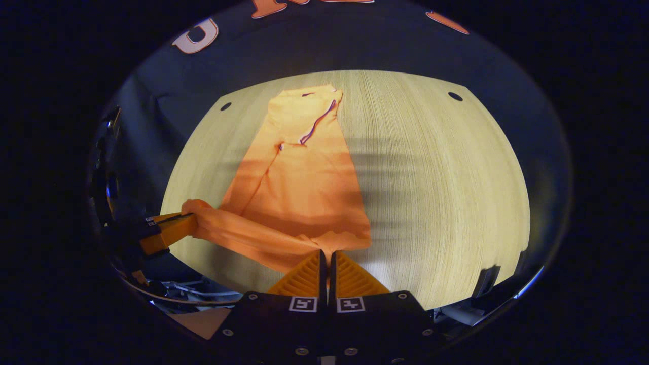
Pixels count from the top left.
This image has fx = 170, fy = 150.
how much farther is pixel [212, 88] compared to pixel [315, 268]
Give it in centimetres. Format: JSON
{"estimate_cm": 35.0}

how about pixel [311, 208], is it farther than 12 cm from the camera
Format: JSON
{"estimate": true}

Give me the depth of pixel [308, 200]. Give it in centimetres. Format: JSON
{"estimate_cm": 25.7}

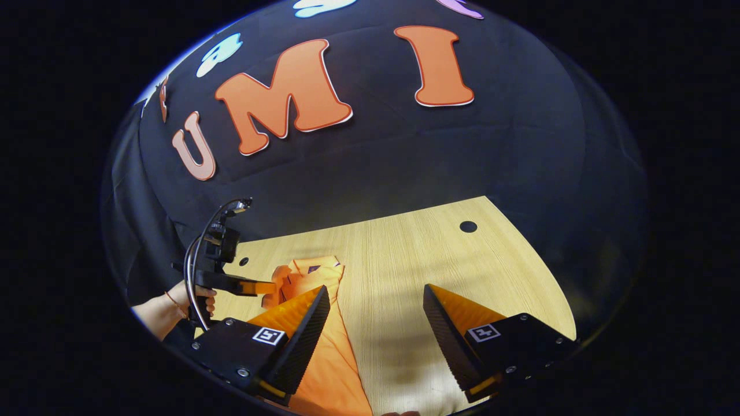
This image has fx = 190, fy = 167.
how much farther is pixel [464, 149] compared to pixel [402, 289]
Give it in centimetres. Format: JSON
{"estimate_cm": 7.2}

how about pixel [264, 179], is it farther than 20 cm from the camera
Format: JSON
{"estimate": true}

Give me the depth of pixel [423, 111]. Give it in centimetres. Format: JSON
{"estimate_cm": 37.8}

